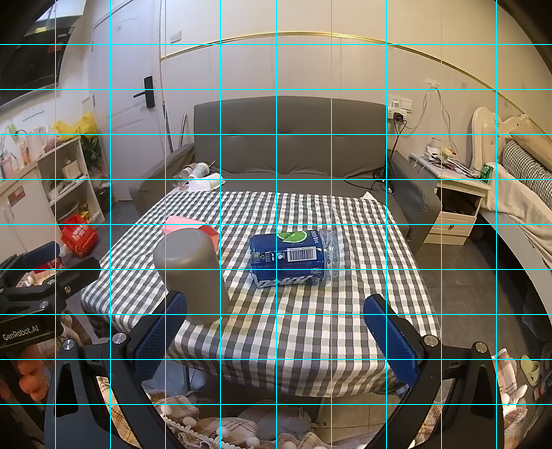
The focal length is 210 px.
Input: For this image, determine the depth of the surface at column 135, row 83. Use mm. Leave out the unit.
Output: 1043
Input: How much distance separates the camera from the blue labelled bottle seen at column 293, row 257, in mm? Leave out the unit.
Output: 248
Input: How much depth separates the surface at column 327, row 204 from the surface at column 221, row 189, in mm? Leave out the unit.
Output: 566
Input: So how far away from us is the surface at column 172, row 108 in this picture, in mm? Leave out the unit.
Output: 1163
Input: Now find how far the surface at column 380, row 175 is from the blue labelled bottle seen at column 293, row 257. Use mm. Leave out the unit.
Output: 1054
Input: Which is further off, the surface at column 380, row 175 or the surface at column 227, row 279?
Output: surface at column 380, row 175
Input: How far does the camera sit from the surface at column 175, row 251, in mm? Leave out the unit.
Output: 191
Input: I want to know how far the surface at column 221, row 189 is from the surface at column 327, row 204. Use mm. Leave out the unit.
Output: 698
